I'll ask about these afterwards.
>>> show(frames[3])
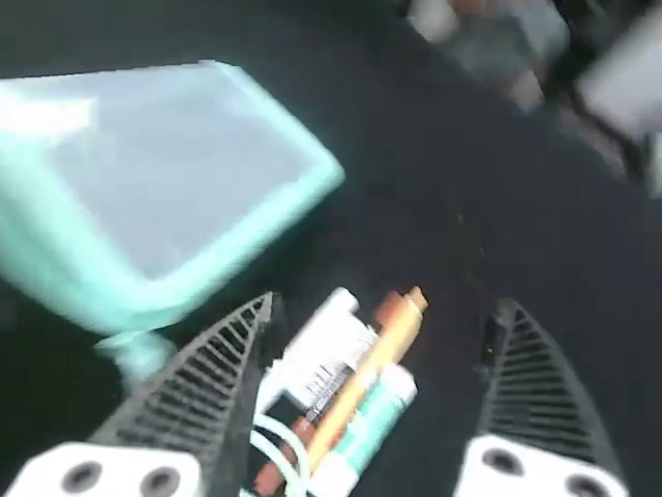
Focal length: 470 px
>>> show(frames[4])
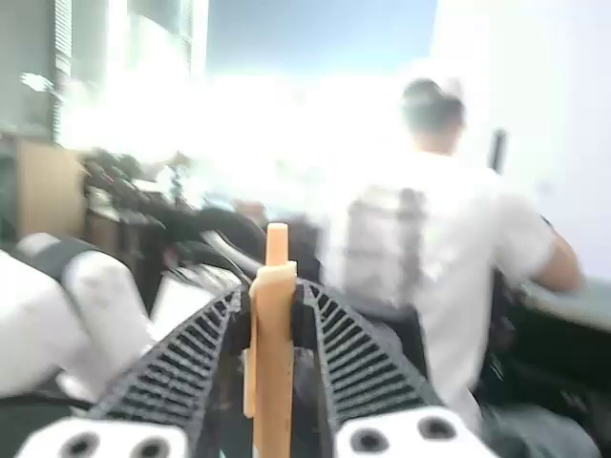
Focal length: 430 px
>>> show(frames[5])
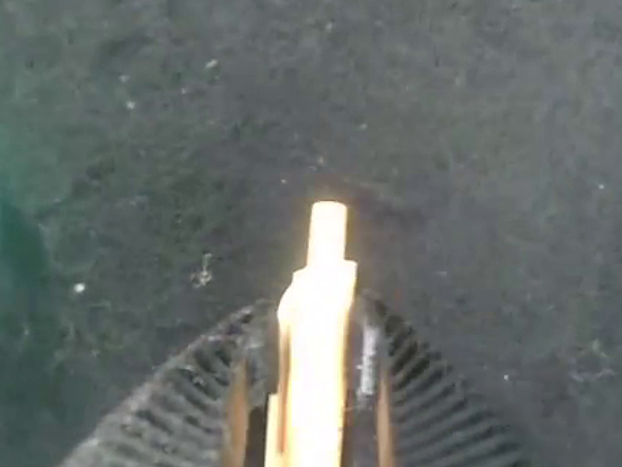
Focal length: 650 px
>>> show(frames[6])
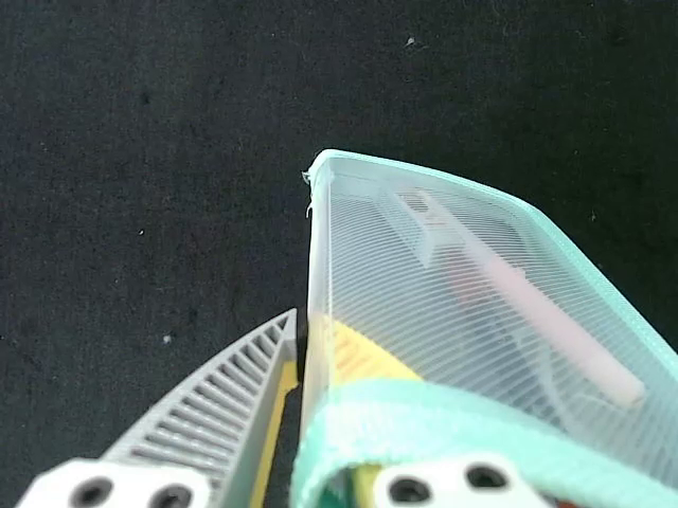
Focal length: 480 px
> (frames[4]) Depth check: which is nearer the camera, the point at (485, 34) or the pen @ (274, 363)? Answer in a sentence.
In the comparison between the point at (485, 34) and the pen @ (274, 363), the closer to the camera is the pen @ (274, 363).
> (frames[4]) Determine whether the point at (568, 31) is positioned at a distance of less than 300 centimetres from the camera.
Yes
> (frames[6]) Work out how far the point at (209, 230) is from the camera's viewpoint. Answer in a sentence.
Along the camera's viewing axis, the point at (209, 230) is 20.9 centimetres out.
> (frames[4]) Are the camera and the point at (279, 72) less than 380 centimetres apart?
Yes
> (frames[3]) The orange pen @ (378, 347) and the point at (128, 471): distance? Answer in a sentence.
The orange pen @ (378, 347) and the point at (128, 471) are 22.0 centimetres apart.
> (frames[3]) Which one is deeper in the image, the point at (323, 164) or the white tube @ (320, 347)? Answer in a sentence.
Of the white tube @ (320, 347) and the point at (323, 164), the one farther from the camera is the point at (323, 164).
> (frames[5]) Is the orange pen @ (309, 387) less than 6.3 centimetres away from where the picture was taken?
No
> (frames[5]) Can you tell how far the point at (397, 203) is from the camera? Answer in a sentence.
Judging by eye, the point at (397, 203) is 12.1 centimetres from the camera.
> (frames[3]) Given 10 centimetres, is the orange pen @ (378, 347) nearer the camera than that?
No
